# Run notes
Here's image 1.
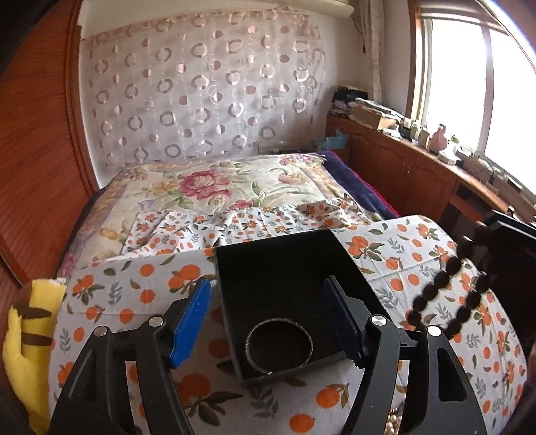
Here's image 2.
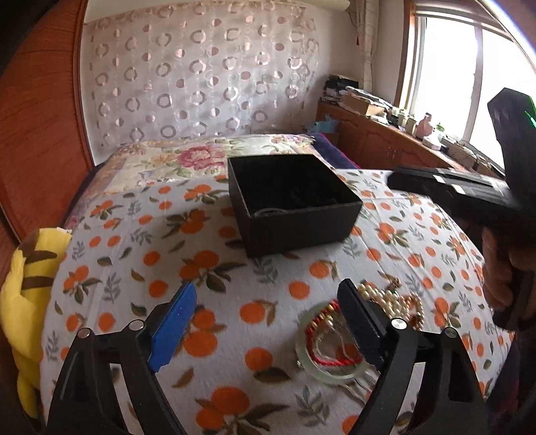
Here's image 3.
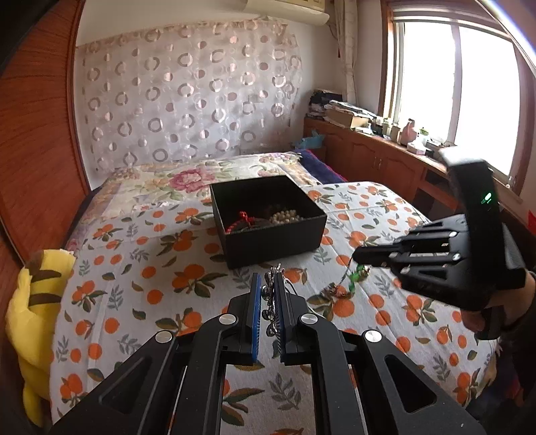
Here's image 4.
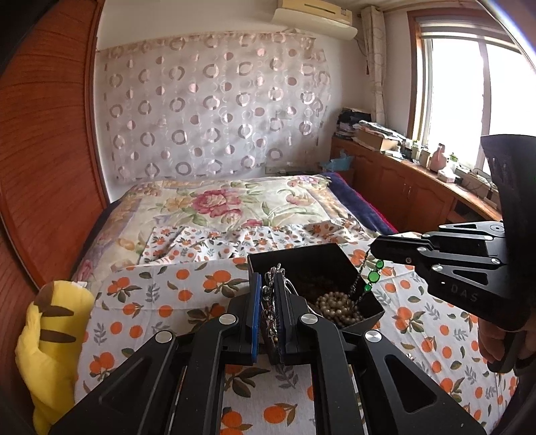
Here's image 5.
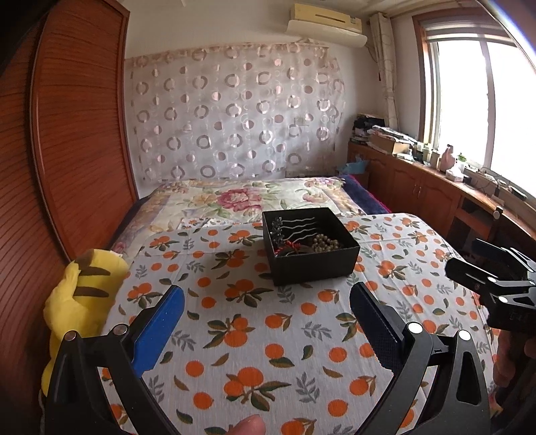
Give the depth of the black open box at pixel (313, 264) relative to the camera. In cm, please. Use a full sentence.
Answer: The range from the camera to the black open box at pixel (313, 264) is 27.5 cm.
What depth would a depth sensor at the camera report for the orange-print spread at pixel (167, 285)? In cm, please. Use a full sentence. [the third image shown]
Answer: In camera coordinates, the orange-print spread at pixel (167, 285) has a depth of 21.7 cm.
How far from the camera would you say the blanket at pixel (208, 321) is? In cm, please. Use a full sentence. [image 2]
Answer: The z-distance from the camera to the blanket at pixel (208, 321) is 15.6 cm.
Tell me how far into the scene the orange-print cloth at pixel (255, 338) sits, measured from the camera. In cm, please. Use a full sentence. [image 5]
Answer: The distance from the camera to the orange-print cloth at pixel (255, 338) is 21.8 cm.
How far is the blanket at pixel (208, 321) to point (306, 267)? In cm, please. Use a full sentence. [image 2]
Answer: The segment joining the blanket at pixel (208, 321) and point (306, 267) has a length of 11.0 cm.
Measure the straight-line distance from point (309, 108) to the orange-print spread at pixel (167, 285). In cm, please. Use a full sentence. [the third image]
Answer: A straight line from point (309, 108) to the orange-print spread at pixel (167, 285) would be 238.5 cm long.
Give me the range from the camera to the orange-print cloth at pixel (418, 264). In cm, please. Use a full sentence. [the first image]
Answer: The range from the camera to the orange-print cloth at pixel (418, 264) is 25.0 cm.
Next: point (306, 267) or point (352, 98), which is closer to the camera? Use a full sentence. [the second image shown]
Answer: Of the two, point (306, 267) and point (352, 98), the one nearest the camera is point (306, 267).
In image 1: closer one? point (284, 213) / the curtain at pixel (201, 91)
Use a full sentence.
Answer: The nearer to the camera, of point (284, 213) and the curtain at pixel (201, 91), is point (284, 213).
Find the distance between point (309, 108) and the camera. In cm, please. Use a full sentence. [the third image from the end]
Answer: From the look of it, point (309, 108) is 203.0 cm from the camera.
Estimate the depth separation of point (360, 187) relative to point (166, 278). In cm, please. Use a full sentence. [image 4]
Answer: The distance from the camera to point (360, 187) exceeds that to point (166, 278) by 148.3 cm.
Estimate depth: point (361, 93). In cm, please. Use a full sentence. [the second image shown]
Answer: The camera's distance to point (361, 93) comes out to 139.2 cm.
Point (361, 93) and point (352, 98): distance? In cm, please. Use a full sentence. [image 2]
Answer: Taking depth into account, point (361, 93) and point (352, 98) are 11.4 cm apart.
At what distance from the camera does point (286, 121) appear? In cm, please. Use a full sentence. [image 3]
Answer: The z-distance from the camera to point (286, 121) is 203.4 cm.
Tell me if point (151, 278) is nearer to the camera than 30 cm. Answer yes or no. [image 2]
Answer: Yes.
